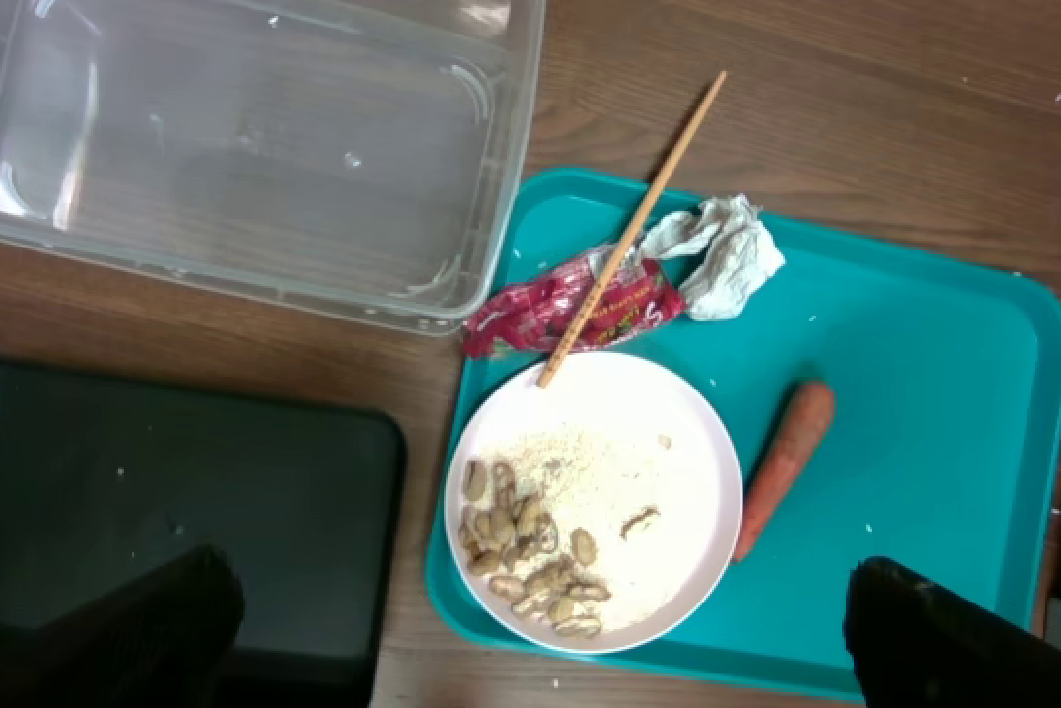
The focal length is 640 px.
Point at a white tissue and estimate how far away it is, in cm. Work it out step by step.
Position in the image: (728, 231)
Edge pixels: (685, 214), (750, 296)
Size in the image = √((750 − 685)² + (296 − 214)²) = 105 px
True size ≈ 6.7 cm
Distance = focal length × true size ÷ size in the image = 640 × 6.7 ÷ 105 = 40.8 cm
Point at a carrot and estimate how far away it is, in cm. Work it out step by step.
Position in the image: (811, 409)
Edge pixels: (741, 559), (824, 383)
Size in the image = √((824 − 741)² + (559 − 383)²) = 195 px
True size ≈ 12.6 cm
Distance = focal length × true size ÷ size in the image = 640 × 12.6 ÷ 195 = 41.4 cm
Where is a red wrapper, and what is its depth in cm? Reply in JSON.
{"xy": [523, 320], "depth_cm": 38.6}
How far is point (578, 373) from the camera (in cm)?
39.9
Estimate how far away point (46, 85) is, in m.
0.378
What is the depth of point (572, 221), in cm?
41.4
